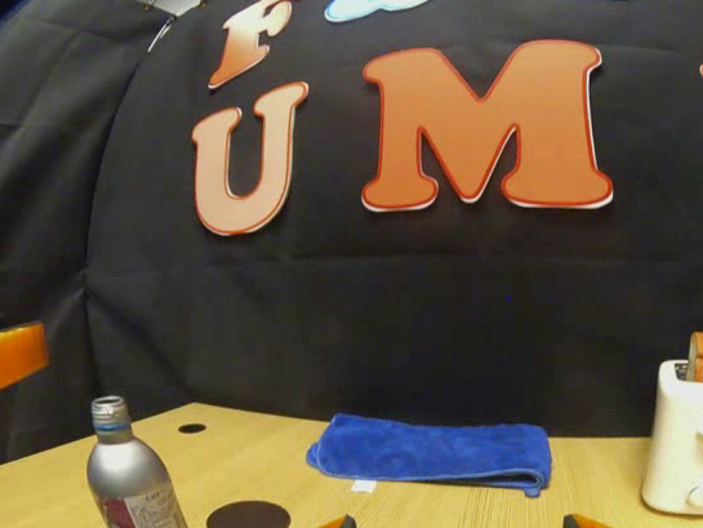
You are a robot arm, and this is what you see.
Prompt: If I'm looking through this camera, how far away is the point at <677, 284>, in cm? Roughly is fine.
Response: ~43 cm

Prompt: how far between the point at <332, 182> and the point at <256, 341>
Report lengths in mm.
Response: ~346 mm

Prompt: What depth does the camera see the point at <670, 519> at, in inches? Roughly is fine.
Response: ~10 in

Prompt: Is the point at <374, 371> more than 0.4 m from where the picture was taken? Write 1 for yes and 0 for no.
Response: 1

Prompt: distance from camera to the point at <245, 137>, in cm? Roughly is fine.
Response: ~77 cm

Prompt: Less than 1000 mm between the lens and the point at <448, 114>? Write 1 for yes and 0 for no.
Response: 1

